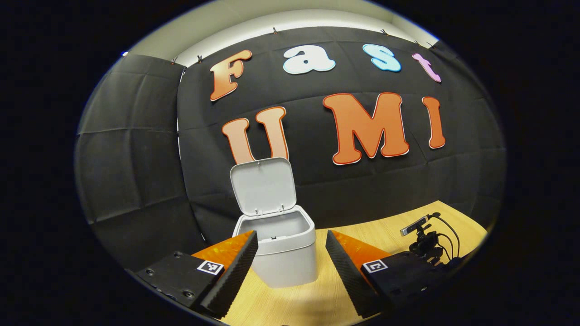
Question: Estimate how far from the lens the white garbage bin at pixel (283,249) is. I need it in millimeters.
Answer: 289 millimeters

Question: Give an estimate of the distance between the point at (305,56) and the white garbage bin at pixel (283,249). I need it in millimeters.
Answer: 855 millimeters

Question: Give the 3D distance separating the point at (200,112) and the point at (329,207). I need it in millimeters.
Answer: 889 millimeters

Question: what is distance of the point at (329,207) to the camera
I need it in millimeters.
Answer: 624 millimeters

